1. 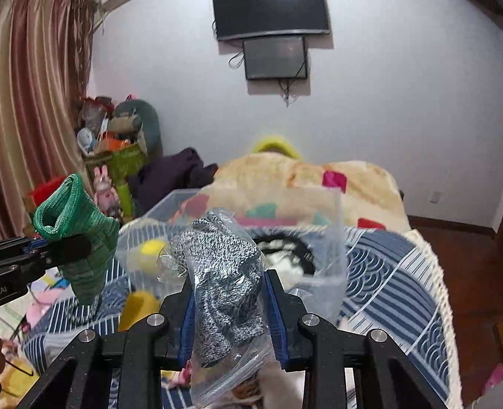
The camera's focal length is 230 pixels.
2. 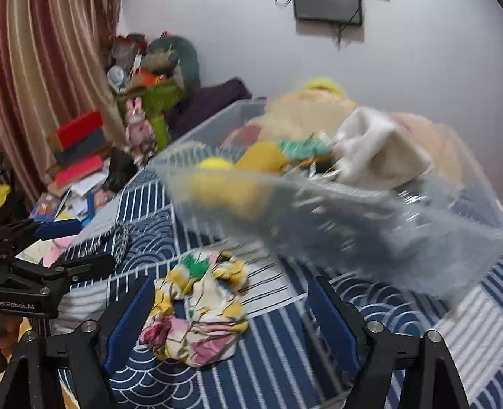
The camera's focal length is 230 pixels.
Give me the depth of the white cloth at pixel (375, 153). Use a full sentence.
The image puts the white cloth at pixel (375, 153) at a depth of 11.9 centimetres.
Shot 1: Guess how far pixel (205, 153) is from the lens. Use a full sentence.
The camera sees pixel (205, 153) at a depth of 171.7 centimetres.
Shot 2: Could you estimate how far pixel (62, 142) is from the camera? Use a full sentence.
Seen from the camera, pixel (62, 142) lies at a depth of 73.4 centimetres.
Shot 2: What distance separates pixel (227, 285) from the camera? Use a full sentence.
Pixel (227, 285) is at a depth of 14.1 centimetres.
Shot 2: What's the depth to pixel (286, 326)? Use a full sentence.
The camera sees pixel (286, 326) at a depth of 12.6 centimetres.
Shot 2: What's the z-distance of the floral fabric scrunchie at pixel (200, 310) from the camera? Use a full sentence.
The floral fabric scrunchie at pixel (200, 310) appears at a camera distance of 12.5 centimetres.
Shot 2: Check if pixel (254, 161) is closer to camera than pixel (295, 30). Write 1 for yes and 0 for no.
1
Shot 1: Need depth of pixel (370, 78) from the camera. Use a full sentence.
The range from the camera to pixel (370, 78) is 116.7 centimetres.
